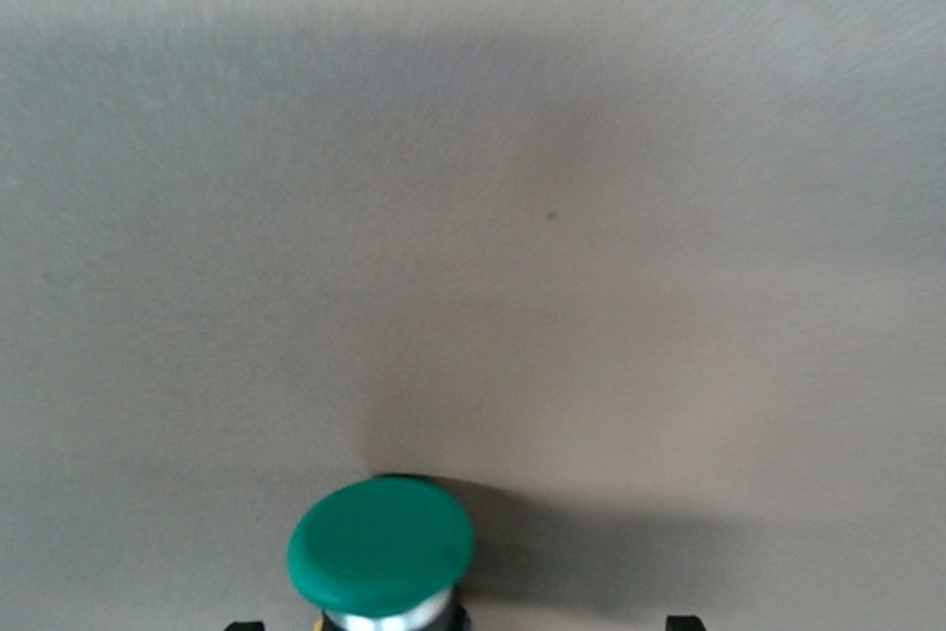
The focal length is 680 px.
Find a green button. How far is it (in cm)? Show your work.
Pixel: (385, 544)
Opposite edges: (296, 588), (460, 507)
Apparent size = √((460 − 296)² + (588 − 507)²) = 183 px
True size ≈ 3.7 cm
Depth = focal length × true size ÷ apparent size = 680 × 3.7 ÷ 183 = 13.7 cm
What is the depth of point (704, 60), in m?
0.11
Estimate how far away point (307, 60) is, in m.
0.12
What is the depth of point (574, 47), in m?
0.11
